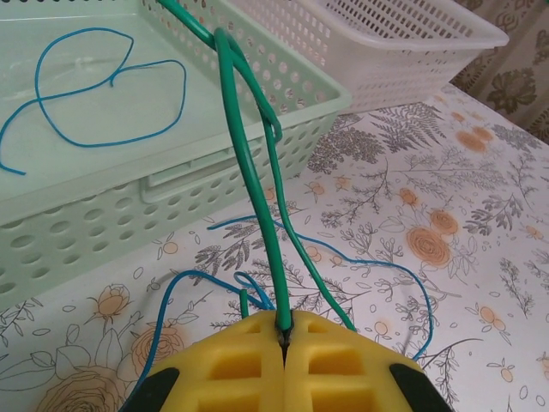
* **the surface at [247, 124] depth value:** 12.7 inches
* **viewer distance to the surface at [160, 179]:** 6.3 inches
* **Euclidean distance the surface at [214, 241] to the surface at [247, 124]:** 5.5 inches
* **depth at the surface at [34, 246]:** 5.9 inches
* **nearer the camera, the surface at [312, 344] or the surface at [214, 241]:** the surface at [312, 344]
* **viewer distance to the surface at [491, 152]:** 16.4 inches
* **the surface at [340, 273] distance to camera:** 9.5 inches
